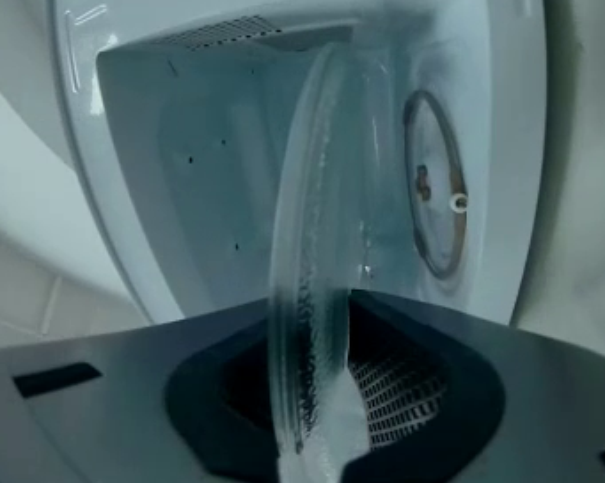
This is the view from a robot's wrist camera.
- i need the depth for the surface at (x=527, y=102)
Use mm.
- 76 mm
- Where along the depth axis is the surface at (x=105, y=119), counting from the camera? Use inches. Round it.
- 4 in
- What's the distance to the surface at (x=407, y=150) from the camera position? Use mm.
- 263 mm
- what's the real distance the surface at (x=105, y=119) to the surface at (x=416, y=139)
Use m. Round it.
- 0.24 m
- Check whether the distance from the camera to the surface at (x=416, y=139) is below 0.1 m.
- Nope
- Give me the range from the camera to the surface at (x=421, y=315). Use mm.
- 92 mm
